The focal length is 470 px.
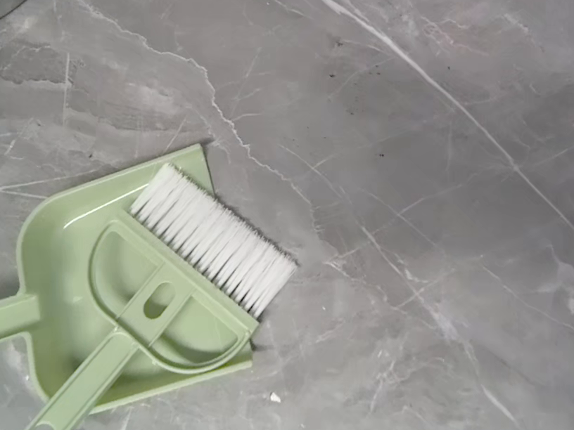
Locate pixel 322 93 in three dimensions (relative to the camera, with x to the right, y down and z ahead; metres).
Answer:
(0.025, -0.075, 0.304)

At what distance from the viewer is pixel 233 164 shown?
1.001 ft

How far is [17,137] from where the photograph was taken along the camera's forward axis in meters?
0.337

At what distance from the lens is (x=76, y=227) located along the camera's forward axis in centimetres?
31.6

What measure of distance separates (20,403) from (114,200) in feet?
0.399

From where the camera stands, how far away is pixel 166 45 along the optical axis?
1.088 feet

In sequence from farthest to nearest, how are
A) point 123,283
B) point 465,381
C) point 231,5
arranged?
point 231,5 > point 123,283 > point 465,381

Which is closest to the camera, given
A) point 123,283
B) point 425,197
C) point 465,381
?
point 465,381

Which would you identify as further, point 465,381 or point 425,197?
point 425,197

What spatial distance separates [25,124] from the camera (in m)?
0.338

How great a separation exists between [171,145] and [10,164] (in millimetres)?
111

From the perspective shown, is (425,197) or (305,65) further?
(305,65)

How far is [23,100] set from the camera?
1.122 ft

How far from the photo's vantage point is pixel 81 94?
1.099 feet

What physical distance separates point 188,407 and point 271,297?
7.3 centimetres

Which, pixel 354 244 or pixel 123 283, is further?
pixel 123 283

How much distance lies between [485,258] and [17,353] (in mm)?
283

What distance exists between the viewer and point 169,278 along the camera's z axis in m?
0.293

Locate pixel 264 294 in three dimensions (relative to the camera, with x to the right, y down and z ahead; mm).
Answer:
(-11, 43, 285)

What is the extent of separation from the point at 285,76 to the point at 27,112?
181mm

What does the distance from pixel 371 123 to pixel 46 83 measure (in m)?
0.228

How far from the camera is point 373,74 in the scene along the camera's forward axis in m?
0.300

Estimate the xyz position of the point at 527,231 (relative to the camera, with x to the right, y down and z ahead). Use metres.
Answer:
(0.141, 0.009, 0.265)
